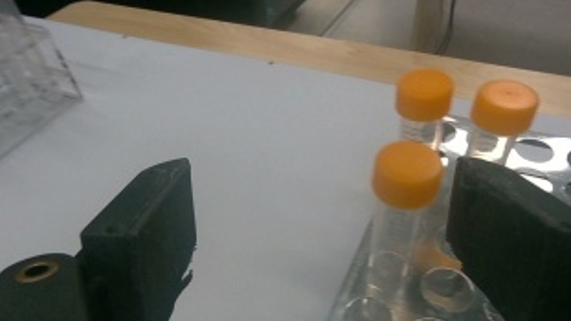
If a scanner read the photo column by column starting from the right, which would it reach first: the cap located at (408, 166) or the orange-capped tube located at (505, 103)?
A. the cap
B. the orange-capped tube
B
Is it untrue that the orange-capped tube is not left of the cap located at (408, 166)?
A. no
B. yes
A
